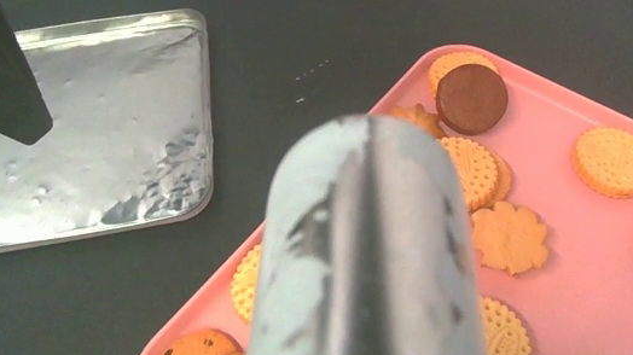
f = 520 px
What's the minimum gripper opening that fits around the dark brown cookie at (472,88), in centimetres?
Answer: 4.4 cm, roughly.
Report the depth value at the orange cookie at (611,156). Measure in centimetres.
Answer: Looks like 31.2 cm.
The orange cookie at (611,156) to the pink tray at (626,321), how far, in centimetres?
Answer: About 9.7 cm.
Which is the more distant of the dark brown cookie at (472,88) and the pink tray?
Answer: That's the dark brown cookie.
